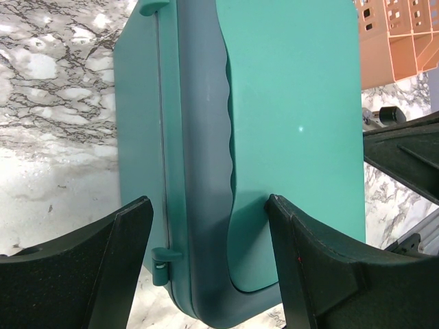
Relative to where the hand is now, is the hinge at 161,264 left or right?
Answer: left
